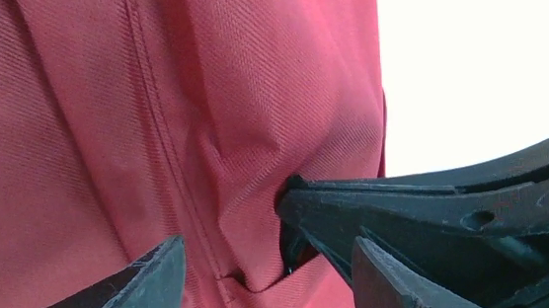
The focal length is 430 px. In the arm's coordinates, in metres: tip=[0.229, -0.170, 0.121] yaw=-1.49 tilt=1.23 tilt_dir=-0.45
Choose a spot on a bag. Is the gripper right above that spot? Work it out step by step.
Bag: pixel (43, 131)
Spot straight below the gripper: (217, 240)
Error right in the picture: about -0.054 m
Error up in the picture: about 0.035 m
Picture right, in the arm's axes = (cos(yaw), sin(yaw)) = (cos(-1.49), sin(-1.49)) = (0.081, -0.997)
Picture up, in the arm's axes = (-sin(yaw), cos(yaw)) = (0.997, 0.081)
Move = error right * picture right + error up * picture up = -0.054 * (0.081, -0.997) + 0.035 * (0.997, 0.081) = (0.031, 0.057) m
Goal = tip + move = (0.229, -0.170) + (0.031, 0.057) = (0.260, -0.113) m
Length of the move = sqrt(0.031^2 + 0.057^2) = 0.065 m
Lined up (within 0.02 m)? 0.065 >= 0.02, so no
